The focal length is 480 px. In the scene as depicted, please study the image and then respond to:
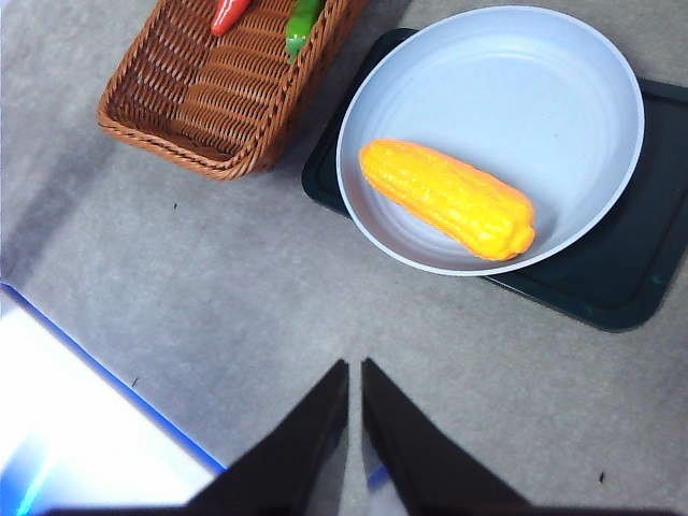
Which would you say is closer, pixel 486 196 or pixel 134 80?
pixel 486 196

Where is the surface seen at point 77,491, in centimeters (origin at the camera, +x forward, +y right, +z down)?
(39.3, -22.2, 19.1)

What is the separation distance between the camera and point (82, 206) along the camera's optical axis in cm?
50.1

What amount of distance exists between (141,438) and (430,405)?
23.5 cm

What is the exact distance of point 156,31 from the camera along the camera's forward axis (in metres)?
0.451

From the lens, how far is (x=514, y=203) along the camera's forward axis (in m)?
0.284

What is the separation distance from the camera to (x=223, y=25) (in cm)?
46.9

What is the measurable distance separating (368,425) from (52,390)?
1.462 feet

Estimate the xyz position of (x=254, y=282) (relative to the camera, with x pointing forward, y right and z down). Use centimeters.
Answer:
(39.3, -8.0, 2.1)

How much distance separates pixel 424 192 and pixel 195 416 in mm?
243

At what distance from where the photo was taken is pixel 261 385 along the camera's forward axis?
0.362 m

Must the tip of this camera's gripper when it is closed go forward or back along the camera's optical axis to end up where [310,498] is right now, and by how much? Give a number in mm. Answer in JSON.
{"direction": "back", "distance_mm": 55}

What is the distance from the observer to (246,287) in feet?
1.292

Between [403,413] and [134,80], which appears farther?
[134,80]

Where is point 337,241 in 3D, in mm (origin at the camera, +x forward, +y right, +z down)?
(376, -12, -12)

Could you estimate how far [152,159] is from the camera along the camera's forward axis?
0.483 meters

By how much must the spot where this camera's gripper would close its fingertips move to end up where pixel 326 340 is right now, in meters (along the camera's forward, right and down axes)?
(0.230, -0.020, 0.032)

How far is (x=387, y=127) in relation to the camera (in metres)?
0.378

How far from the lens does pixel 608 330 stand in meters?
0.283

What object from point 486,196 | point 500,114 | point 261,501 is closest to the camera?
point 261,501

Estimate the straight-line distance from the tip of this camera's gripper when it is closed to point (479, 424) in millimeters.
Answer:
204

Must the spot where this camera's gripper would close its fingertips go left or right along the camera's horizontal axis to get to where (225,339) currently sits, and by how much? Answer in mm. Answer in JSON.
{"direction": "left", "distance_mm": 102}

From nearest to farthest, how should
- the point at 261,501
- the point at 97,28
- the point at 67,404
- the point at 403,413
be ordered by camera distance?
1. the point at 261,501
2. the point at 403,413
3. the point at 67,404
4. the point at 97,28

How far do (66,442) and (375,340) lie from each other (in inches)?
11.33

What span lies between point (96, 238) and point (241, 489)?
477mm

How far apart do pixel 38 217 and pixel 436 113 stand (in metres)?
0.434

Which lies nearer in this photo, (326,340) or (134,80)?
(326,340)
